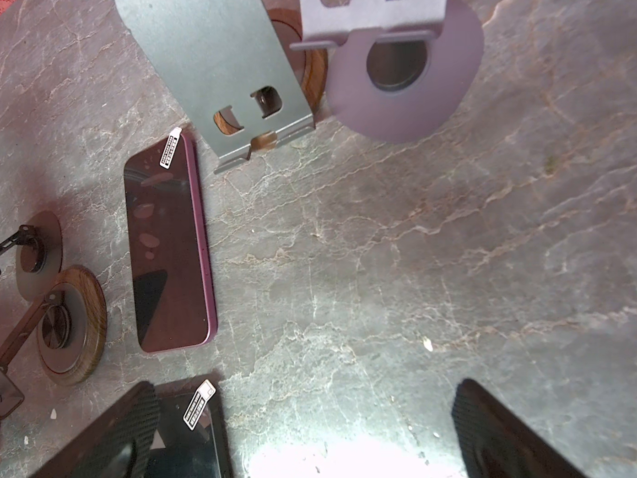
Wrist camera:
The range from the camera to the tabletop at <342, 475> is 17 cm.
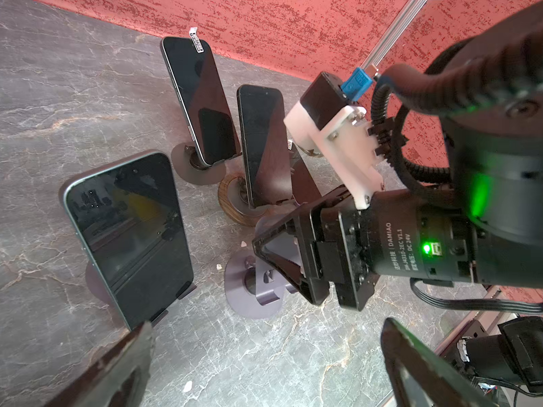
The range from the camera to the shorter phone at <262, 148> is 30 cm.
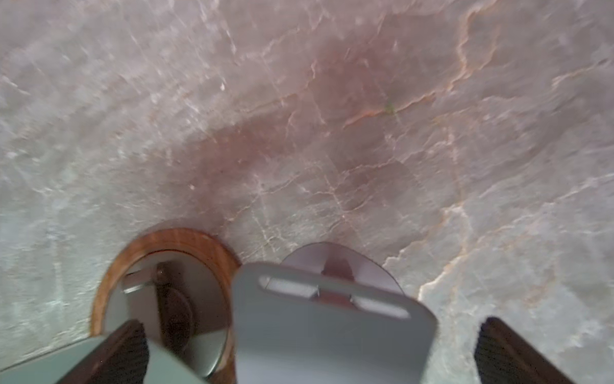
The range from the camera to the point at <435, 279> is 19 cm.
